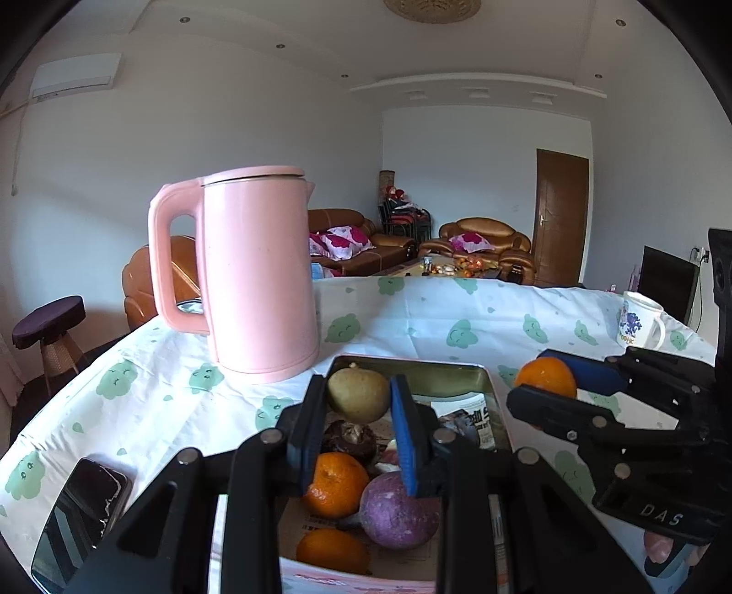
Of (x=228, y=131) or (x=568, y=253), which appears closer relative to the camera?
(x=228, y=131)

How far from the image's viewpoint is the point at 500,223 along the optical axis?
3480 mm

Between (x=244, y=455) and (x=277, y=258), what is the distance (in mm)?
224

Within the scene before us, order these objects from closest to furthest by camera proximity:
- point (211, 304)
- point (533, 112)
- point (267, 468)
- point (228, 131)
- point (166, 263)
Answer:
1. point (267, 468)
2. point (166, 263)
3. point (211, 304)
4. point (228, 131)
5. point (533, 112)

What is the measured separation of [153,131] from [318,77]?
91.88 inches

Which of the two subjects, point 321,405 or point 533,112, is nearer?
point 321,405

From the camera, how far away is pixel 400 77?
284.6cm

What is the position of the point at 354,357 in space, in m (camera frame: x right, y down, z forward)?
(-0.003, 0.043, 0.269)

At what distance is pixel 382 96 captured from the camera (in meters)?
3.418

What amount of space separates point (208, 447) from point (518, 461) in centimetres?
23.4

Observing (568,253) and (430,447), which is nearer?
(430,447)

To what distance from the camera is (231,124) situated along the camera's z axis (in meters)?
2.037

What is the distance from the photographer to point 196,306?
44.0 cm

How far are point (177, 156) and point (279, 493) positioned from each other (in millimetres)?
2620

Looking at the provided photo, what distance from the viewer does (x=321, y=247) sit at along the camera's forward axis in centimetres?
253.3

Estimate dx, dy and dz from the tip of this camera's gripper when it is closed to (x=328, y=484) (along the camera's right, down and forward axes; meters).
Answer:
(-0.017, 0.068, 0.014)

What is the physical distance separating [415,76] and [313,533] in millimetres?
4353

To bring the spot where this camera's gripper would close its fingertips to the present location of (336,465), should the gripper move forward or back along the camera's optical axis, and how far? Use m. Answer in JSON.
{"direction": "forward", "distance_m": 0.025}

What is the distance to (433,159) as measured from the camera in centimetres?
394.5

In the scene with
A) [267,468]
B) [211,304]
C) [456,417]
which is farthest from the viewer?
[211,304]

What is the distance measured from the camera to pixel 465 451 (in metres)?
0.069

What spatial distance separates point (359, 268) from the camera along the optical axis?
2605 millimetres

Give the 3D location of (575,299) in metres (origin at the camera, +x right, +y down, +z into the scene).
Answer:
(0.429, -0.025, 0.430)

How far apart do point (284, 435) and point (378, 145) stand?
5.066 meters

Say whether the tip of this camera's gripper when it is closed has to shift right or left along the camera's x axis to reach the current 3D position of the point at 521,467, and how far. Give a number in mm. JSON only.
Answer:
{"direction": "right", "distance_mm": 45}

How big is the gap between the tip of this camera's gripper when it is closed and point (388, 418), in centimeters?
13.3

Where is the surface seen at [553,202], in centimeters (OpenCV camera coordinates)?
(294.1, -165.7, 321.3)
